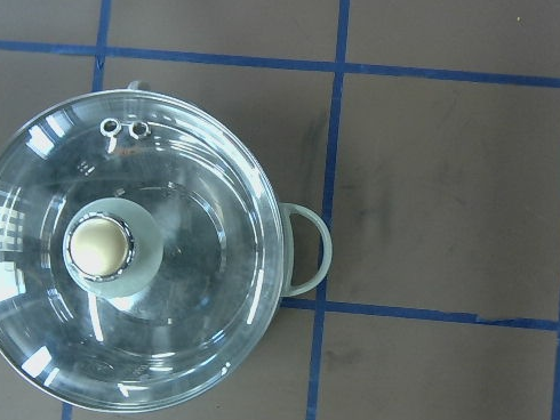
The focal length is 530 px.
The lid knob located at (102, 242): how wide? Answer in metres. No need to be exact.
Close to 0.04 metres.
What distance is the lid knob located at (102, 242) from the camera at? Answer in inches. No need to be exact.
Its depth is about 13 inches.
